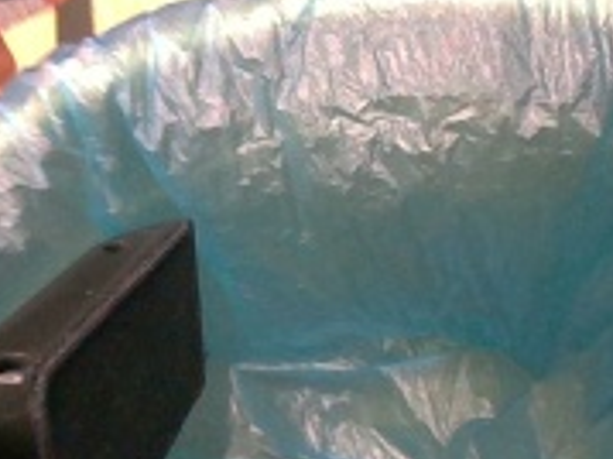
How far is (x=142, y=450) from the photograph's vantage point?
0.087 metres

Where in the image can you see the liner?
(450, 214)

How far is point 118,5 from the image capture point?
0.441 m

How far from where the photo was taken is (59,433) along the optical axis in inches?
2.76

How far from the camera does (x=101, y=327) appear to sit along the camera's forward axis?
77mm

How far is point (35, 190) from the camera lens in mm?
146

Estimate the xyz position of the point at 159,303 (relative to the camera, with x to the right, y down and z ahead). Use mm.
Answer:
(-17, 9, 90)

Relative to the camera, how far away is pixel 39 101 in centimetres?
14.5

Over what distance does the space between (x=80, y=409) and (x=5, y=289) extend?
0.081 m

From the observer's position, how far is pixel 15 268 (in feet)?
0.482

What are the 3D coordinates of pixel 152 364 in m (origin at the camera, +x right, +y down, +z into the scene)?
(-0.017, 0.016, 0.089)

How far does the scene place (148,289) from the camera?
0.087 metres
